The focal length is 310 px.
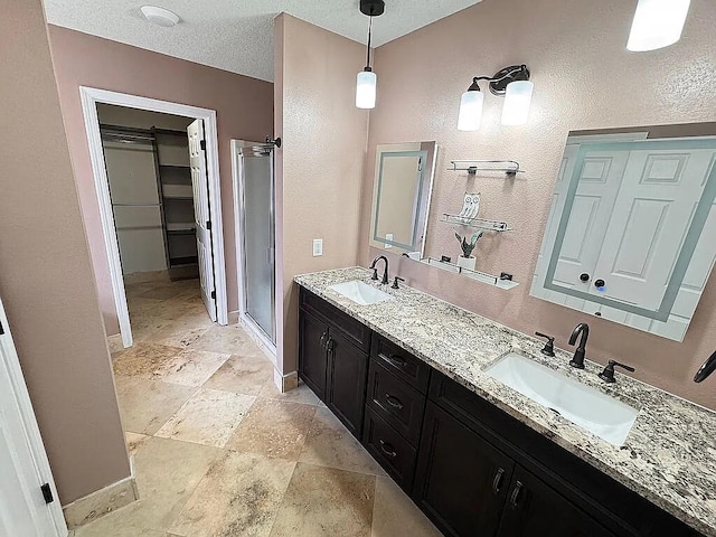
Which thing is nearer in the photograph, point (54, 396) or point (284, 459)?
point (54, 396)

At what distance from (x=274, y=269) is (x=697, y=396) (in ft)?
7.81

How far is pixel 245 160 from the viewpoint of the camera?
110 inches

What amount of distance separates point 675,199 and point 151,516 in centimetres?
262

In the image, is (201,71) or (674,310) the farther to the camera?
(201,71)

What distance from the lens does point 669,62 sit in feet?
3.59

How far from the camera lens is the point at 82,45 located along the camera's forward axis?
2.18m

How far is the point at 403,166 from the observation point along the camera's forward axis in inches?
81.3

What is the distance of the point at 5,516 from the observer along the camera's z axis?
3.23 feet

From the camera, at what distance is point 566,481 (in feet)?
3.15

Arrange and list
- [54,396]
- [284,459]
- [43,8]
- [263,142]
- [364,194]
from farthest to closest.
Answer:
[263,142], [364,194], [284,459], [54,396], [43,8]

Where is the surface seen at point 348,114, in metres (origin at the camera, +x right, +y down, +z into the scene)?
(-0.07, -1.09, 2.16)

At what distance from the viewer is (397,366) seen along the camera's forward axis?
1518 millimetres

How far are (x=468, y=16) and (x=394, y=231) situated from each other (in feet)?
4.14

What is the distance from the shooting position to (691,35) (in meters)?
1.05

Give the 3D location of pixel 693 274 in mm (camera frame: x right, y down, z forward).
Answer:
(1189, 22, 1084)

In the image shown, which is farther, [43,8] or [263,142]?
[263,142]

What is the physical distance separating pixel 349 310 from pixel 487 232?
34.5 inches

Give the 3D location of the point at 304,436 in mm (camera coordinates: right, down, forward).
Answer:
(-345, 1093, 1983)

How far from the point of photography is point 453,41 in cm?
172

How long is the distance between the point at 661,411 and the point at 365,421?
52.0 inches

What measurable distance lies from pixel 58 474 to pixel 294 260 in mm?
1540

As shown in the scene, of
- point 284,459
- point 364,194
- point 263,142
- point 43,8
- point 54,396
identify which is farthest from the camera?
point 263,142
